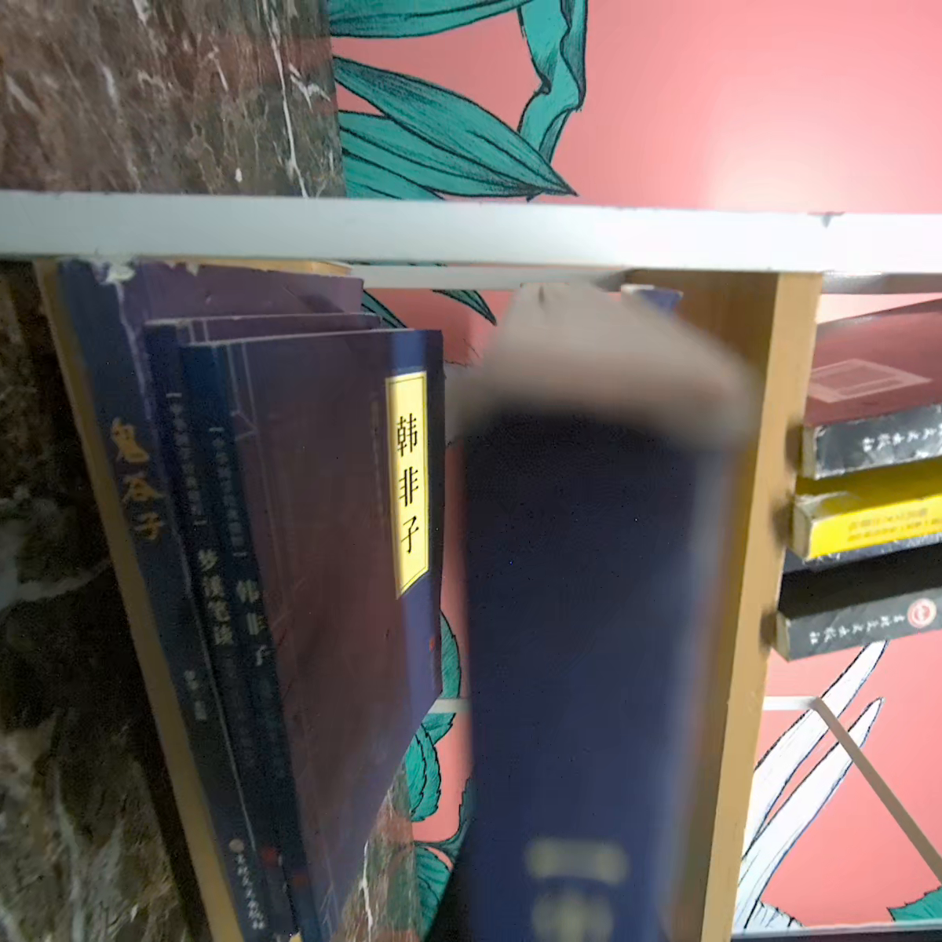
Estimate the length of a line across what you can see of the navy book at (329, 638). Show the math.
Real size ≈ 18.3 cm
Opposite edges: (310, 335), (346, 896)
Size in pixels = sqrt((346 - 310)^2 + (896 - 335)^2) = 562 px
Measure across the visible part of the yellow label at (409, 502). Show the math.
Real size ≈ 9.0 cm
Opposite edges: (406, 375), (412, 584)
Size in pixels = sqrt((412 - 406)^2 + (584 - 375)^2) = 209 px
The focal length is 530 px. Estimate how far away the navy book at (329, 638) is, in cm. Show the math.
Distance = focal length * real size / size in pixels = 530 * 18.3 / 562 = 17.3 cm
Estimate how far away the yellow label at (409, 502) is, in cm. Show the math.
Distance = focal length * real size / size in pixels = 530 * 9.0 / 209 = 22.8 cm
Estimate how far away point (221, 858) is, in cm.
16.8
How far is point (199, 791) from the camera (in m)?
0.161
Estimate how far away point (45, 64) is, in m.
0.153
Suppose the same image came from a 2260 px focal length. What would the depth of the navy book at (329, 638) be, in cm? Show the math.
Distance = focal length * real size / size in pixels = 2260 * 18.3 / 562 = 73.6 cm
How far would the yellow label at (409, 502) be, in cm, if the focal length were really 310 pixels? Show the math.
Distance = focal length * real size / size in pixels = 310 * 9.0 / 209 = 13.3 cm
